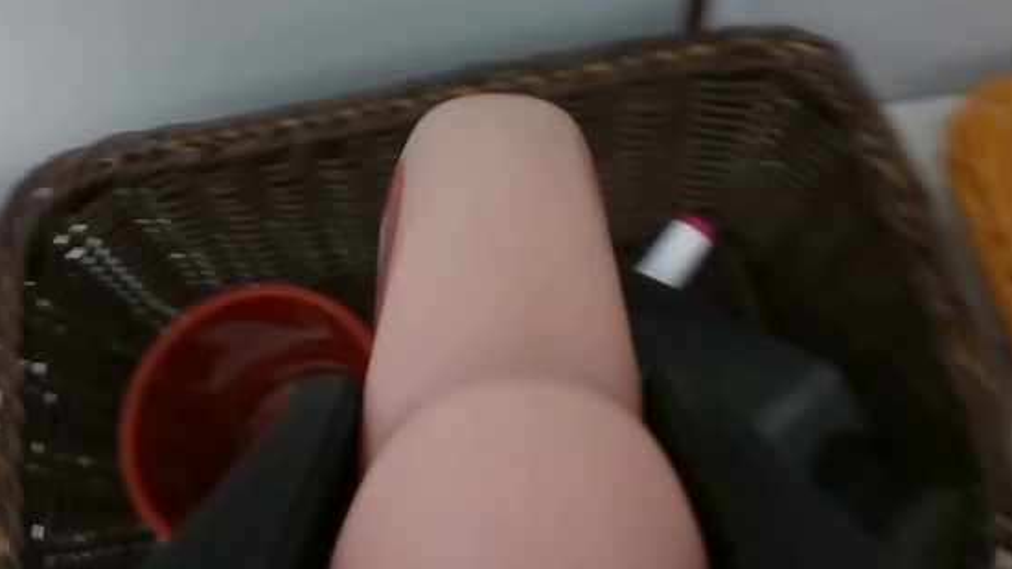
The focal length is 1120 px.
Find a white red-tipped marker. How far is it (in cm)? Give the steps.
Position in the image: (678, 249)
Edge pixels: (659, 236), (697, 267)
Apparent span = sqrt((697 - 659)**2 + (267 - 236)**2) = 49 px
Real span ~ 2.0 cm
Depth = focal length * real span / apparent span = 1120 * 2.0 / 49 = 45.7 cm
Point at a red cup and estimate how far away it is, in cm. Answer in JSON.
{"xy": [236, 394], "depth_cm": 40.7}
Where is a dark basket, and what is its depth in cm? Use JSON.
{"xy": [45, 242], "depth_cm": 39.6}
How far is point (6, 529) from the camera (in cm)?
34.4
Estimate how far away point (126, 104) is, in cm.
46.9
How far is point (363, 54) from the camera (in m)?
0.456
